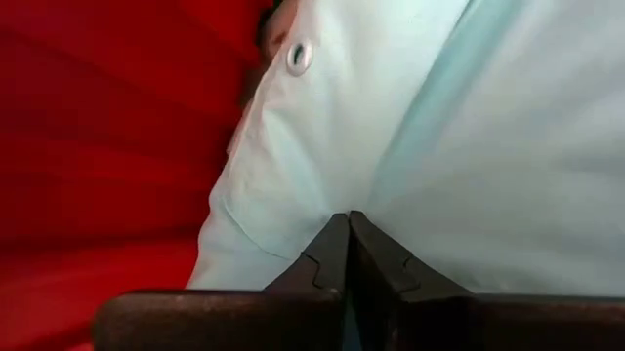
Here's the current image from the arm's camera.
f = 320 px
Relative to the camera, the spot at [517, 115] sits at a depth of 97 mm.
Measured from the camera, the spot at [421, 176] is 106 mm away.
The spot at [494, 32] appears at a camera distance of 100 mm.
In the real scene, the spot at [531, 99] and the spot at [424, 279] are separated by 70 mm, point to point.
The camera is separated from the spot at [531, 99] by 95 mm.
